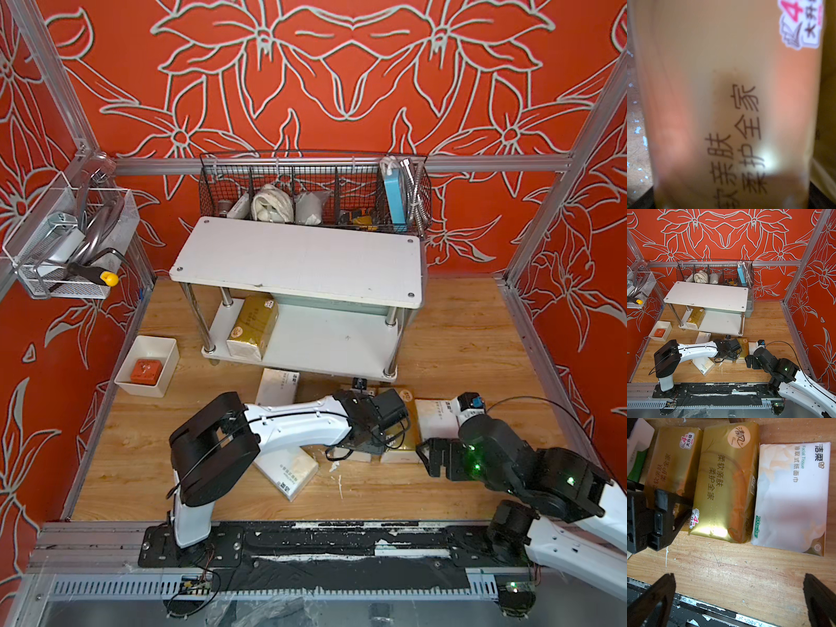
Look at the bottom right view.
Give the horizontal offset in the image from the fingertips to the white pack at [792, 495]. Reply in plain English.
For the fingers to line up with the white pack at [792, 495], the hand should shift 0.063 metres right.
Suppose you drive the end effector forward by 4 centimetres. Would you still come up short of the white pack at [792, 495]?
Yes.
